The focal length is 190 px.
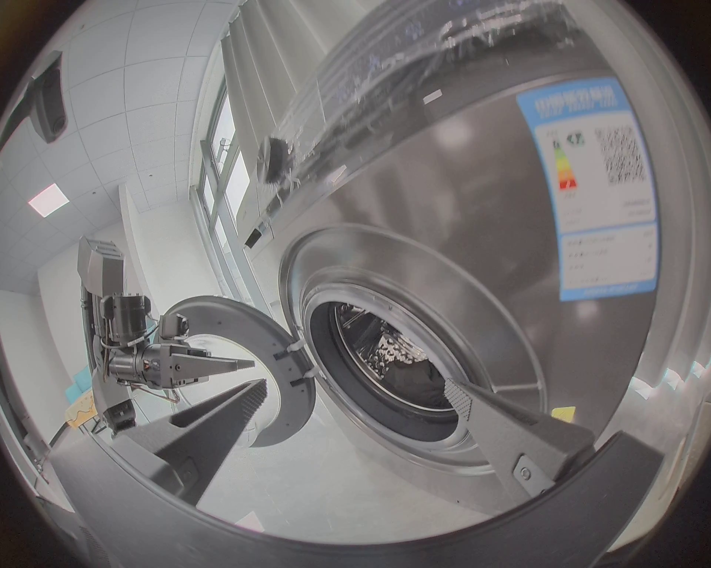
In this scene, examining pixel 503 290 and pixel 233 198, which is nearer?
pixel 503 290

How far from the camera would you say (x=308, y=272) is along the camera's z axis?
10.49 inches

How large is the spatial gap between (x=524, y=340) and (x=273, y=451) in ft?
3.196

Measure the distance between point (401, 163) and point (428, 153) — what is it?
1.9 cm

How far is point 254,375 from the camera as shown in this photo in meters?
0.366

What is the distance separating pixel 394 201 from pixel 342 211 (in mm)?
55

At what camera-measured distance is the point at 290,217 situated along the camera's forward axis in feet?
0.733

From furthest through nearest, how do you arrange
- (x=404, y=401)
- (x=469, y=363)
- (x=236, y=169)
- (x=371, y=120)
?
(x=236, y=169) → (x=404, y=401) → (x=469, y=363) → (x=371, y=120)

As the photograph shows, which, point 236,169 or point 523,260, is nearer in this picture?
point 523,260

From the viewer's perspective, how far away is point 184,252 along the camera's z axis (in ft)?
9.165

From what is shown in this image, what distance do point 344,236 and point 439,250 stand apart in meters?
0.092

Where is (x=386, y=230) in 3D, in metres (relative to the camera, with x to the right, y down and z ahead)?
(0.024, -0.041, 0.144)

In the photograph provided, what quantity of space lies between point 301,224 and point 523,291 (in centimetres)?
21.8

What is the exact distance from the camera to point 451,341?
0.153 meters

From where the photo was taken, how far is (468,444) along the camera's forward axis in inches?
7.07

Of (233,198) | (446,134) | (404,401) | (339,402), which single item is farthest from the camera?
(233,198)

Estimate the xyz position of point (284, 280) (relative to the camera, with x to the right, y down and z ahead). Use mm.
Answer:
(-128, -6, 330)

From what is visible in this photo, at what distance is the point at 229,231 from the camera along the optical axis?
2.208 m

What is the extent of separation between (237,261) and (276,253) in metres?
2.459

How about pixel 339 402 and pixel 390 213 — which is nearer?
pixel 390 213

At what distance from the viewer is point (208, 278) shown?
3.124m

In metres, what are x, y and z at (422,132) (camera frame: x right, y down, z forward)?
(0.040, -0.090, 0.092)

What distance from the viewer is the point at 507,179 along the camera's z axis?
0.076 m
